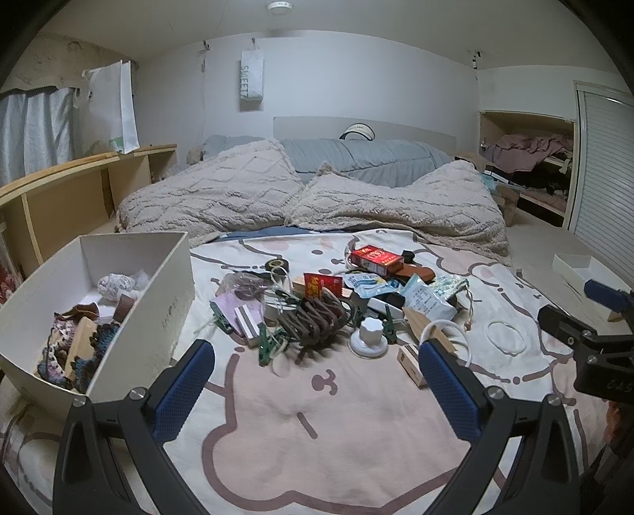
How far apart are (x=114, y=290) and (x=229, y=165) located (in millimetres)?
590

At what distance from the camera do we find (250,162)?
0.774 m

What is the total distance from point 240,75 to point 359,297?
4.311ft

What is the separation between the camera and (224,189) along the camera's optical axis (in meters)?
0.690

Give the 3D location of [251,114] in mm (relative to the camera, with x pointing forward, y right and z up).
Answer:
(1071, -333, 837)

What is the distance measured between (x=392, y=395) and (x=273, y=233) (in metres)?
0.503

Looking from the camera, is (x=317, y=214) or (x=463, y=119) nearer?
(x=317, y=214)

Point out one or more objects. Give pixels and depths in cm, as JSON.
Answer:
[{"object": "white box", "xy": [159, 317], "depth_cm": 24.1}]

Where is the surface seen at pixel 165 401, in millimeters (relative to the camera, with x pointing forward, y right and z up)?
(62, -50, -44)

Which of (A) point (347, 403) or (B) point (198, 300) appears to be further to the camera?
(B) point (198, 300)

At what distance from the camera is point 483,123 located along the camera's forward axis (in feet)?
3.804

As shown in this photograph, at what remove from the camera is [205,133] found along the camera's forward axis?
1076 mm

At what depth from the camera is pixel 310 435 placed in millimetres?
197

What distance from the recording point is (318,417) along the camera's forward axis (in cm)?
21.5

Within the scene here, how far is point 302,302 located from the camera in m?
0.354

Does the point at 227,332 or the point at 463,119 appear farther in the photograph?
the point at 463,119

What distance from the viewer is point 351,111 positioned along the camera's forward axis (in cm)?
112.8

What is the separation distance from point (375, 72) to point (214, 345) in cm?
150.4
